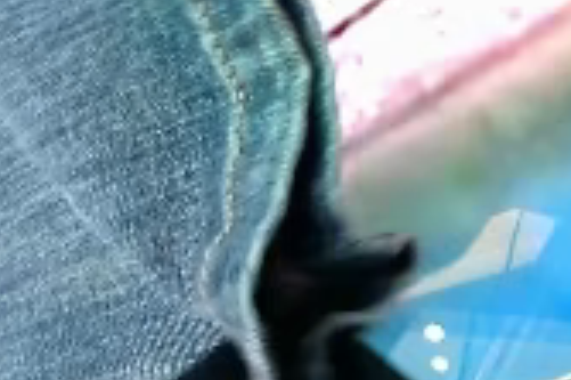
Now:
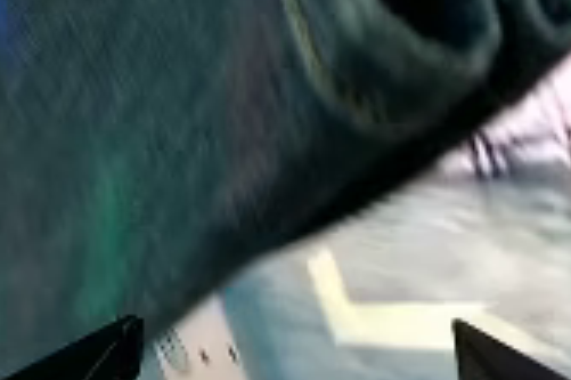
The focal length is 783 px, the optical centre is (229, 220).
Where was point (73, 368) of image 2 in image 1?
on the gripper
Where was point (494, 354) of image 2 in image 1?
on the gripper
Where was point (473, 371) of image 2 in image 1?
on the gripper
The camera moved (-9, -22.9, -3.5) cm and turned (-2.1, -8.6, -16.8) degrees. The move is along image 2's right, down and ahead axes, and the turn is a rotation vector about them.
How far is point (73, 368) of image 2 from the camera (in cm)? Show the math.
Match in image 1: it moves with the camera, so can't triangulate
Depth by eye: about 13.6 cm
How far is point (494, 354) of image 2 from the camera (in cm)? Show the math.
Match in image 1: it moves with the camera, so can't triangulate
Depth by eye: about 14.4 cm
